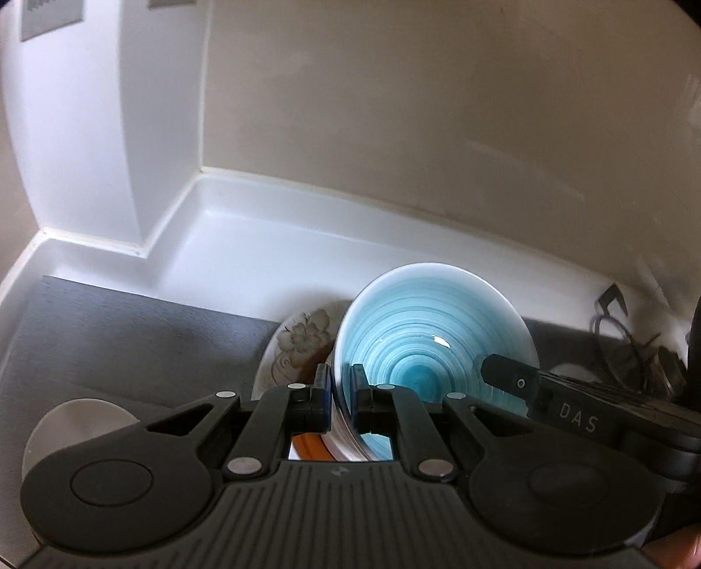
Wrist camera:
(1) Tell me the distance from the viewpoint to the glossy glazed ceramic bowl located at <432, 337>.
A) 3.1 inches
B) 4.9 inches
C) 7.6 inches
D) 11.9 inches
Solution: C
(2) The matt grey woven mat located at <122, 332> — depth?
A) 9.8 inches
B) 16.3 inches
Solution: A
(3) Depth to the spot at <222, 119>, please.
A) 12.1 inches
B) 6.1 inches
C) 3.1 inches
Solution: A
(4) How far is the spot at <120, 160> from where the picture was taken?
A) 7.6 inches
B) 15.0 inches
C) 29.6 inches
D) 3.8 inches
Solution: A
